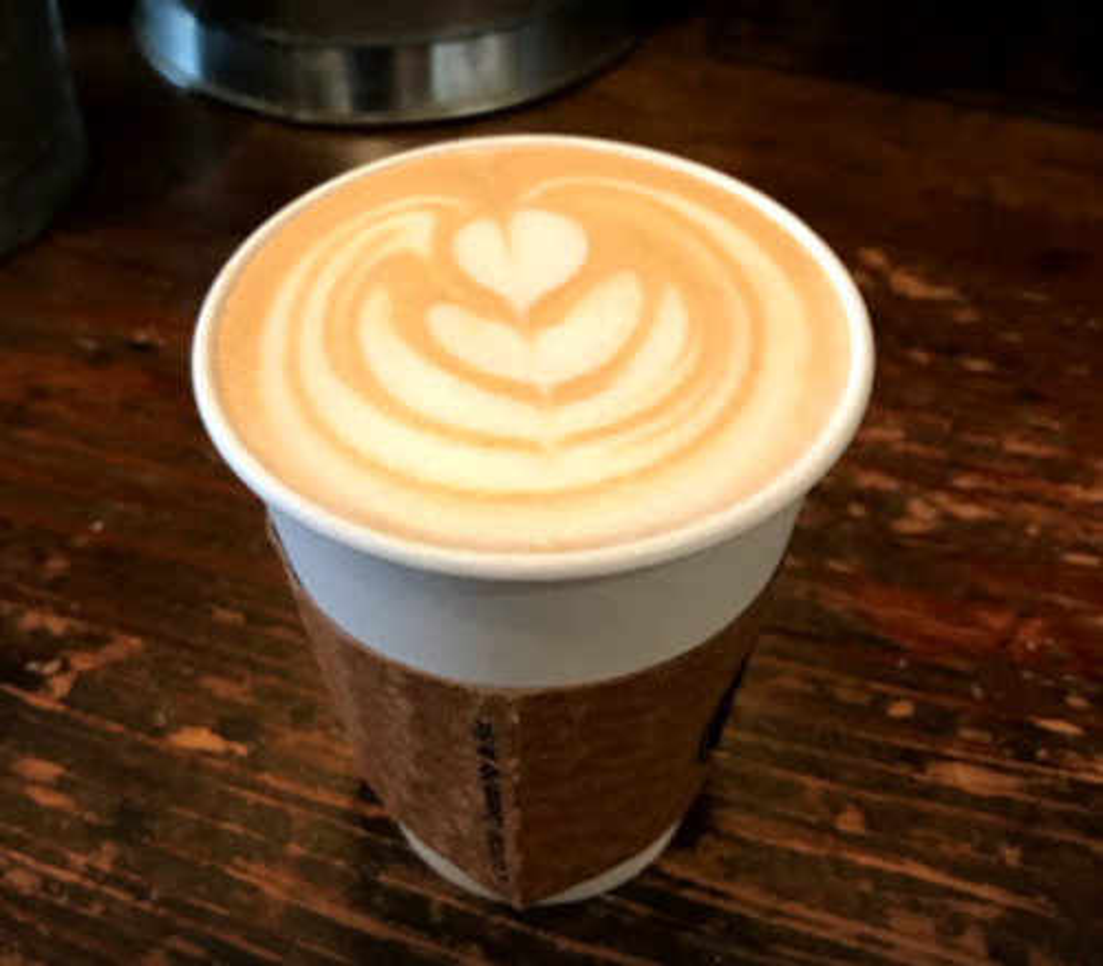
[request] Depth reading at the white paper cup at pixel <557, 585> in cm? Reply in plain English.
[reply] In this image, the depth of the white paper cup at pixel <557, 585> is roughly 25.7 cm.
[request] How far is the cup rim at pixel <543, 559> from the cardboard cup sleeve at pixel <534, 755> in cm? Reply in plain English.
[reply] The straight-line distance between the cup rim at pixel <543, 559> and the cardboard cup sleeve at pixel <534, 755> is 5.2 cm.
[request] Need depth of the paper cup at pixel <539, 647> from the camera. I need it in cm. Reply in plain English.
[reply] The distance between the lens and the paper cup at pixel <539, 647> is 26.9 cm.
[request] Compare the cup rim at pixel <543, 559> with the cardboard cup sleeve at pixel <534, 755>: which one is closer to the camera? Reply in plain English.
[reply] Of the cup rim at pixel <543, 559> and the cardboard cup sleeve at pixel <534, 755>, the one in front from the camera's view is the cup rim.
